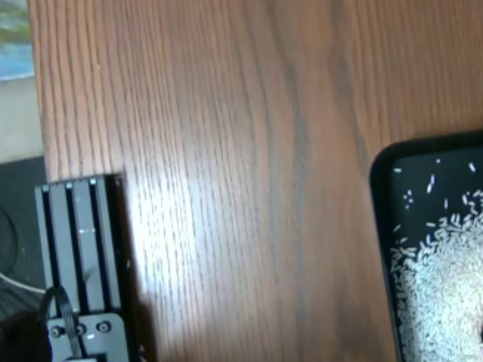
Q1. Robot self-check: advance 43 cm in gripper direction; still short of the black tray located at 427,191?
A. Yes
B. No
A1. B.

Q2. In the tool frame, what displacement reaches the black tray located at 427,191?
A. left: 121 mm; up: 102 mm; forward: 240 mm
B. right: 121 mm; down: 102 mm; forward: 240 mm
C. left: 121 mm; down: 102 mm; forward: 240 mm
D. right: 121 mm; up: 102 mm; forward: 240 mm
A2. B.

